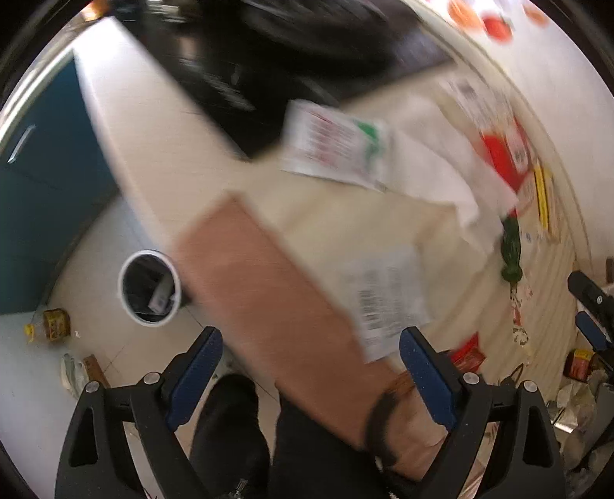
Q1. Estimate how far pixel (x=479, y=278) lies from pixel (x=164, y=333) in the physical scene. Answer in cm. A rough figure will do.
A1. 108 centimeters

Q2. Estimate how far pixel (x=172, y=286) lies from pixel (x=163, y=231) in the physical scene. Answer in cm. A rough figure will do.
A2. 74 centimeters

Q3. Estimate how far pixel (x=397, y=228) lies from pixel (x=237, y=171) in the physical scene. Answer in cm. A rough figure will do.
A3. 16 centimeters

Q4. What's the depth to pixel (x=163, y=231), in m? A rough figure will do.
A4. Roughly 0.16 meters.

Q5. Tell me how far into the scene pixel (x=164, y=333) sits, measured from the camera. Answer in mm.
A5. Depth: 836 millimeters.

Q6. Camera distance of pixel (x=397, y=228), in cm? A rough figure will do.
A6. 22 centimeters.

